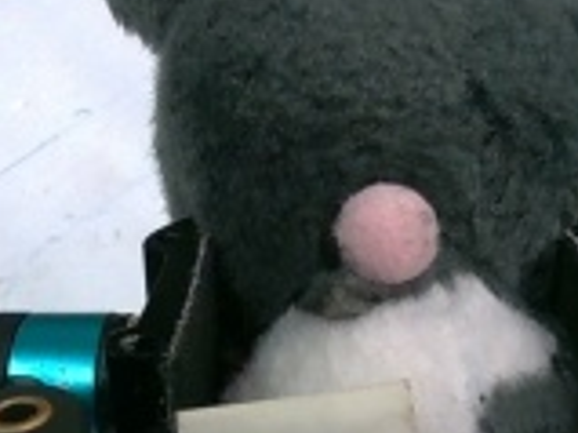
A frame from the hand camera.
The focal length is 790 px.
Measure the surface at column 332, row 318 to the surface at column 536, row 205, straight line.
Answer: 2.6 cm
Measure the surface at column 278, row 198 to the surface at column 419, row 318, straight line.
Answer: 1.9 cm
Measure the surface at column 179, row 56 to the surface at column 238, row 318, straight line.
Answer: 2.9 cm
Depth to the surface at column 536, row 205, please.
Answer: 8.5 cm
From where this photo was taken, how far away is the surface at column 278, row 198?
Answer: 8.1 cm
